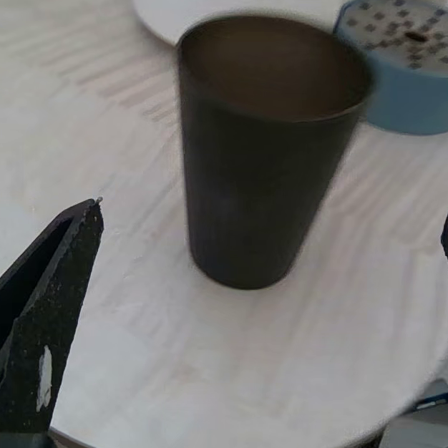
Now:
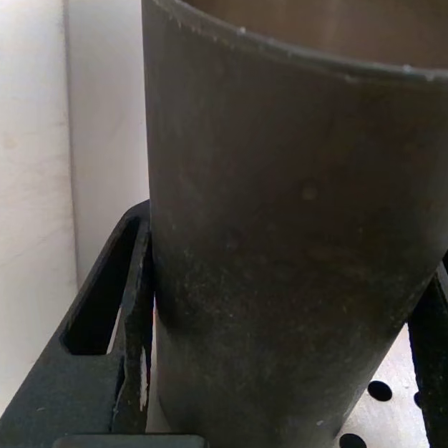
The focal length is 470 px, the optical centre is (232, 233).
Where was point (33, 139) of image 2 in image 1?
out of view
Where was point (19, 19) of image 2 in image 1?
out of view
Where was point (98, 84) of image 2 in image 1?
out of view
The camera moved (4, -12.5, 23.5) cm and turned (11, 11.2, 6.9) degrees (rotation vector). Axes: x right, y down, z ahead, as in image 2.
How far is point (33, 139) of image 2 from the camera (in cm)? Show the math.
Match in image 1: out of view, so can't triangulate
Estimated depth ~ 10.2 cm
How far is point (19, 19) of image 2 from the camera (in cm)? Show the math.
Match in image 1: out of view, so can't triangulate
Estimated depth ~ 8.7 cm
